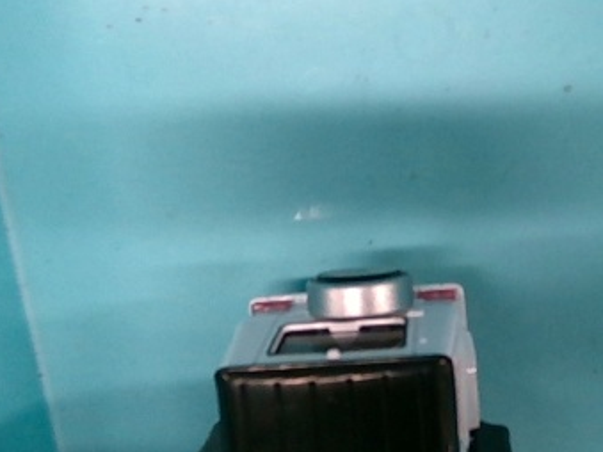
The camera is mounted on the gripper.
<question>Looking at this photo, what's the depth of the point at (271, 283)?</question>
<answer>188 millimetres</answer>
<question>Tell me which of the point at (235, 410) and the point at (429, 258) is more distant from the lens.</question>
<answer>the point at (429, 258)</answer>
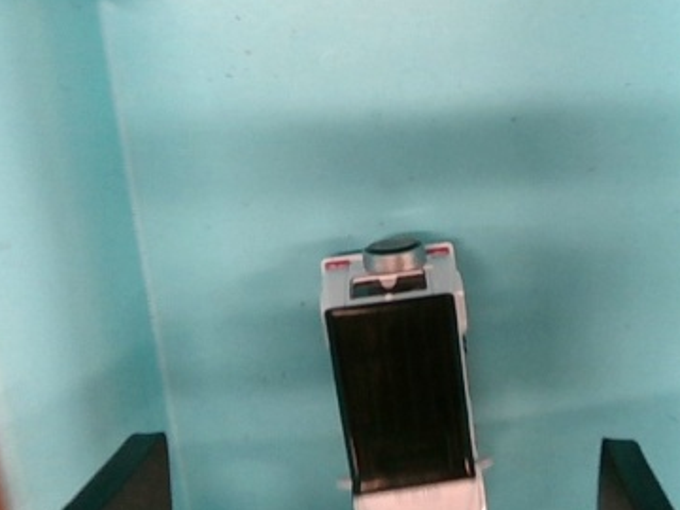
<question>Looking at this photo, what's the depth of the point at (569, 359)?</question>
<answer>296 millimetres</answer>
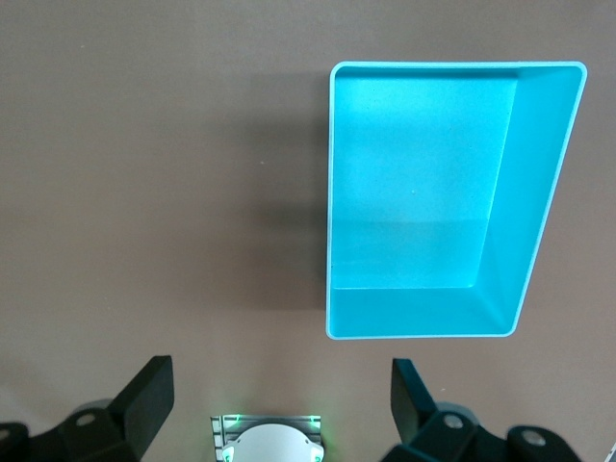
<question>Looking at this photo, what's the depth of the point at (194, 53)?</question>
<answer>424 millimetres</answer>
